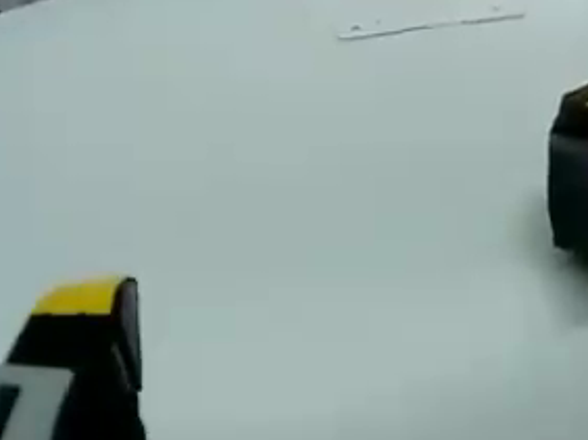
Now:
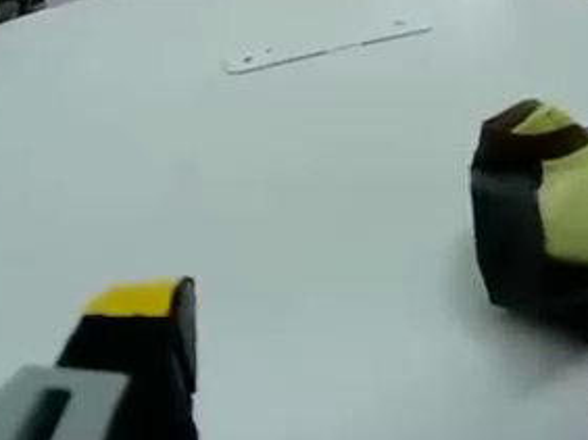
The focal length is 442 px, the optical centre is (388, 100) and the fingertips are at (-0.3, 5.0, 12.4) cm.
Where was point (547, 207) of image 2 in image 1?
out of view
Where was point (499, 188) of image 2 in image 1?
[572, 150]
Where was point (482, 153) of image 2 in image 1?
[561, 120]
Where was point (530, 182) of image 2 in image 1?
out of view
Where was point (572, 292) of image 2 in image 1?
out of view
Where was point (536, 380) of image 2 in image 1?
out of view
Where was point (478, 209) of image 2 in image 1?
[553, 165]
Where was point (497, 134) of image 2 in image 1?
[574, 105]
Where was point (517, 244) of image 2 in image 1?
[582, 198]
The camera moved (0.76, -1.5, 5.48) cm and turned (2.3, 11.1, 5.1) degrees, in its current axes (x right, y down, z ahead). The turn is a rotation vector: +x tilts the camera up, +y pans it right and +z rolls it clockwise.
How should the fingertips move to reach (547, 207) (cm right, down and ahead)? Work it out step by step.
Same point in image 1: out of view, so can't triangulate
Estimated depth ≈ 23.9 cm
Right of the camera ≈ 9.2 cm
Down from the camera ≈ 6.2 cm
From the fingertips = (right, down, depth) - fingertips = (9.2, 6.2, 23.9) - (-0.3, 5.0, 12.4) = (9.5, 1.2, 11.5) cm
Between the fingers? no
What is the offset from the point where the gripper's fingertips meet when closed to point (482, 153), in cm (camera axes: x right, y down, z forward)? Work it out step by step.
Same point in image 1: (561, 120)
Lens distortion: small
With the camera's turn undone = (561, 120) rotated by (-2.3, -11.1, -5.1) degrees = (470, 125)
Parallax in y = 125 - 153 = -28 px
Pixels from centre = 125 - 100 = 25 px
Depth = (focal length × move down - pixels from centre × move ahead) / parallax = (442 × (-1.5) - 25 × 5.48) / (-28) = (-663 - 137) / (-28) = -800 / (-28) = 28.6 cm
Right of the camera = (x - centre x) × depth / focal length = (482 - 388) × 28.6 / 442 = 6.1 cm
Down from the camera = (y - centre y) × depth / focal length = (153 - 100) × 28.6 / 442 = 3.4 cm
From the fingertips = (right, down, depth) - fingertips = (6.1, 3.4, 28.6) - (-0.3, 5.0, 12.4) = (6.4, -1.6, 16.2) cm
Between the fingers? no
